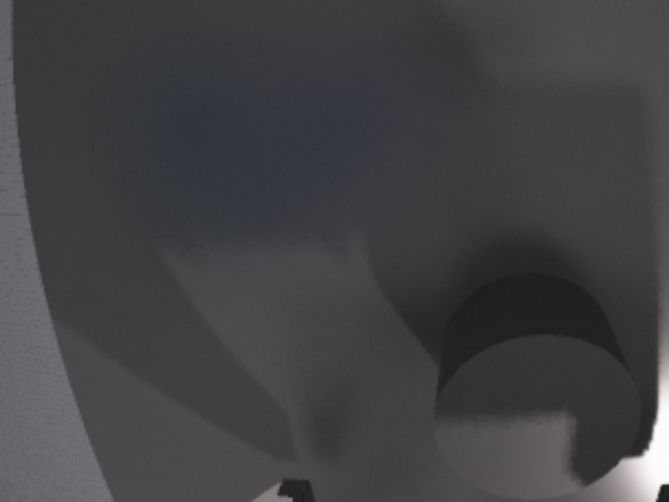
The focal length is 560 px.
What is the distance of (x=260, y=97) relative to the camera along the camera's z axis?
0.371ft

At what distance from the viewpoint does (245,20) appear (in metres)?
0.108

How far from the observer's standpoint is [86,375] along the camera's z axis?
0.501 ft

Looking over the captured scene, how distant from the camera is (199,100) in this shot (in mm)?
116

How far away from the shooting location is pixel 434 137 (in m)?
0.107

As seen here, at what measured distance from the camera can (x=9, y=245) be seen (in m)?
1.217

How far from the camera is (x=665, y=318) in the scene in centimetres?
10.8

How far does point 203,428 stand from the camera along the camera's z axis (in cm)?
14.9

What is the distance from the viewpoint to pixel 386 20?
10.2 cm
